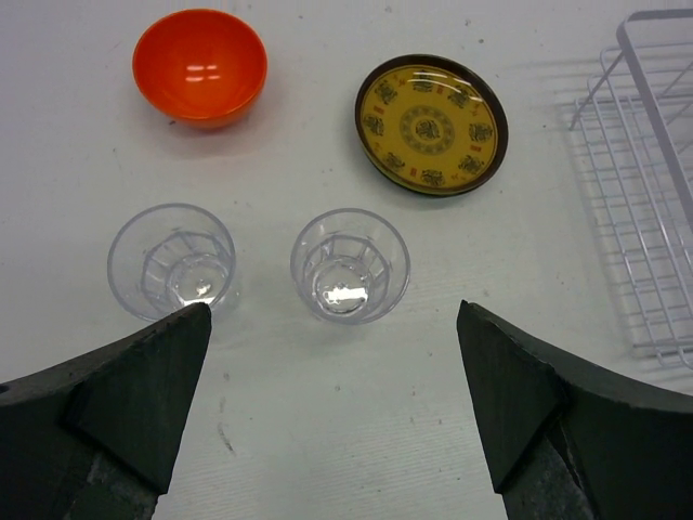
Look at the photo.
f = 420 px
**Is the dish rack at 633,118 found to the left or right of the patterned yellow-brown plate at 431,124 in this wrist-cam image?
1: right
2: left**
1: right

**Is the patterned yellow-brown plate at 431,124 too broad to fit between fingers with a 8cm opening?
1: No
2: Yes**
2: Yes

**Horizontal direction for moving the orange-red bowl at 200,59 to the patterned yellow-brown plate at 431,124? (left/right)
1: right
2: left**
1: right

